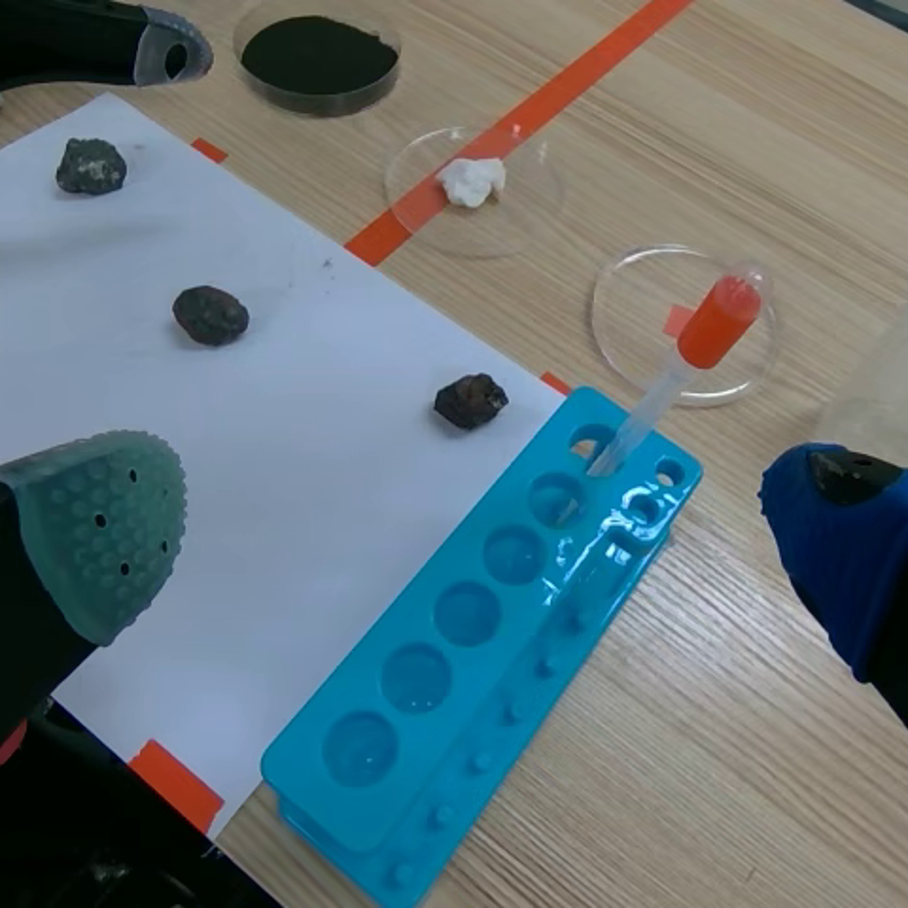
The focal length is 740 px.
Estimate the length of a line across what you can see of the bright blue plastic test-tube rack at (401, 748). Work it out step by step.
True span ≈ 13.3 cm
Edge pixels: (324, 854), (585, 476)
Span in the image = √((585 − 324)² + (854 − 476)²) = 459 px
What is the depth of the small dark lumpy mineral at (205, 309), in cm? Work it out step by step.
True span ≈ 2.7 cm
Edge pixels: (185, 289), (233, 337)
Span in the image = √((233 − 185)² + (337 − 289)²) = 68 px
Depth = focal length × true span ÷ span in the image = 740 × 2.7 ÷ 68 = 29.4 cm
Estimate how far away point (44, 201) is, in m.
0.34
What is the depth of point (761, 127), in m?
0.42
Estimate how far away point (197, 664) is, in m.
0.26
